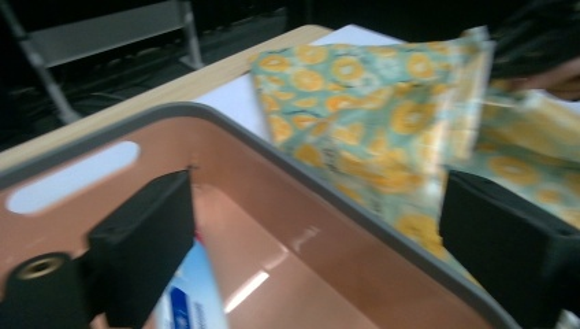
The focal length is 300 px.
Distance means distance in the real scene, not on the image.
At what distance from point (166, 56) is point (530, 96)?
78.65 inches

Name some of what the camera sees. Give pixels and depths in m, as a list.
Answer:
- tube (194, 294): 0.183 m

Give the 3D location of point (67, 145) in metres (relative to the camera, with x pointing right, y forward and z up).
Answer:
(-0.147, 0.194, 0.012)

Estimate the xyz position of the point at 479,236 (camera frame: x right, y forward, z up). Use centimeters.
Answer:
(4.9, 7.7, -1.9)

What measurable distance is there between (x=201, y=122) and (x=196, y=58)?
5.695 feet

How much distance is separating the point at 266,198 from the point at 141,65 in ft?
6.247

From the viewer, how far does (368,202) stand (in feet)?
0.727

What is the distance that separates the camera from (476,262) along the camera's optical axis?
3.09 inches

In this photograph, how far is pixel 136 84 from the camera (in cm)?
165.0

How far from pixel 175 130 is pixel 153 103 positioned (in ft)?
0.714

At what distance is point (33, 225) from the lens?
0.202 metres

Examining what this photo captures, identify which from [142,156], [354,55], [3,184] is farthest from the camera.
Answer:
[354,55]

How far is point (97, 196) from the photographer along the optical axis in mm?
223

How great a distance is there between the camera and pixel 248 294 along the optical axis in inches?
8.54

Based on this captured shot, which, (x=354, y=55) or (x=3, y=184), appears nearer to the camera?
(x=3, y=184)

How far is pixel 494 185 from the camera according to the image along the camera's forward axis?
0.080m

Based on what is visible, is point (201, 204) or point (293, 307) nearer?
point (293, 307)

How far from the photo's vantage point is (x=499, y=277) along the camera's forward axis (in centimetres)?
7.1
